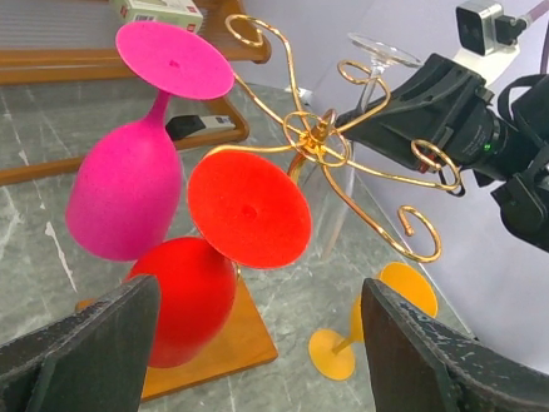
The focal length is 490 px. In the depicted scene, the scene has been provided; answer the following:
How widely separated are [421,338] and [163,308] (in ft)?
0.783

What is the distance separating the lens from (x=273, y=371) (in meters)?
0.598

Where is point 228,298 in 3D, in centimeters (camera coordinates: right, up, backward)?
(-3.1, -6.3, -33.1)

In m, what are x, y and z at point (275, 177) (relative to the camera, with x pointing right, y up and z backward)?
(0.000, 0.017, -0.291)

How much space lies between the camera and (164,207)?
366 millimetres

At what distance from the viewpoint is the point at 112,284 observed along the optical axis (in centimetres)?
57.1

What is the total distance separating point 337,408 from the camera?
60.7 centimetres

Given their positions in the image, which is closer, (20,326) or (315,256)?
(20,326)

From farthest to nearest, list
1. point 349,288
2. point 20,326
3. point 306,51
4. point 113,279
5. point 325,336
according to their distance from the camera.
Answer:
point 306,51
point 349,288
point 325,336
point 113,279
point 20,326

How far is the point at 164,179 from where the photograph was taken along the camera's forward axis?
0.355 metres

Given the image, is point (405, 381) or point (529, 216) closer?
point (405, 381)

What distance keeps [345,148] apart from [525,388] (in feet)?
1.030

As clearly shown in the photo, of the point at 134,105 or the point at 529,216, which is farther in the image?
the point at 134,105

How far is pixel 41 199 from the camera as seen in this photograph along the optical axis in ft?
1.973

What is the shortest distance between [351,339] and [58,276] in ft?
1.187

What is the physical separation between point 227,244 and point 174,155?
136 millimetres

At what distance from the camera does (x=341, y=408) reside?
1.997 ft

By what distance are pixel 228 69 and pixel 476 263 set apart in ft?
2.310

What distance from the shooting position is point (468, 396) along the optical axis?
7.2 cm

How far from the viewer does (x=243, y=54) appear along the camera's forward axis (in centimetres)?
75.3

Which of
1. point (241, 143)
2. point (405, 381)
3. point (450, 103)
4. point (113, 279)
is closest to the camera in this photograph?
point (405, 381)

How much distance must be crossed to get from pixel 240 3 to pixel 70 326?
2.539 feet

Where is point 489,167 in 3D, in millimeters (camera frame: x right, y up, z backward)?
(217, 39, -494)
